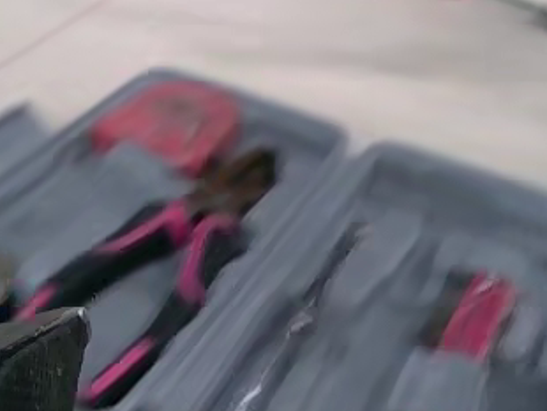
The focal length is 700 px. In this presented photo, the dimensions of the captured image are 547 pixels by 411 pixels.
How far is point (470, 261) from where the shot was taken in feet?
0.92

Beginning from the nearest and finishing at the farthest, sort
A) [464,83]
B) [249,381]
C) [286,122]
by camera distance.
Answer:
[249,381] < [286,122] < [464,83]

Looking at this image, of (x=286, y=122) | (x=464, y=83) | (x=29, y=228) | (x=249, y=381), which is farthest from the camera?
(x=464, y=83)

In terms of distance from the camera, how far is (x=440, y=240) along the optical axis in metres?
0.29

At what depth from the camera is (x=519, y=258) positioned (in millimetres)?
284

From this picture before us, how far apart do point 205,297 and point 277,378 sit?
4.2cm

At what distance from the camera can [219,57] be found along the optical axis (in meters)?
0.42

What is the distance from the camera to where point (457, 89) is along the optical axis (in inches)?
16.21

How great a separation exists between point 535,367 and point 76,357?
0.20 m

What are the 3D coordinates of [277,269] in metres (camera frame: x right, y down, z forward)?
(0.002, 0.024, 0.265)

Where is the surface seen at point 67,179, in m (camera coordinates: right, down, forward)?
(-0.089, -0.011, 0.304)

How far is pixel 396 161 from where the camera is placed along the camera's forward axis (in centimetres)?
32.6

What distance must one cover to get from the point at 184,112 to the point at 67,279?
11.4 centimetres

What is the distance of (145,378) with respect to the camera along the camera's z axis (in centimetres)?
22.2

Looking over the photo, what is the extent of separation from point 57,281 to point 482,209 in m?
0.18

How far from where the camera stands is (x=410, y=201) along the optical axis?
0.31 meters

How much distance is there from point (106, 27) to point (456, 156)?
0.23m

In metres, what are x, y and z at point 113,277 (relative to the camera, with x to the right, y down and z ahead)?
(-0.061, 0.027, 0.262)

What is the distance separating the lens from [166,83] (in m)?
0.35

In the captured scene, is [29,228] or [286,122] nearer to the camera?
[29,228]

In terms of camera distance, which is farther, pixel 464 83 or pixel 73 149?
pixel 464 83

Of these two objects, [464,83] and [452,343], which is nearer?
[452,343]
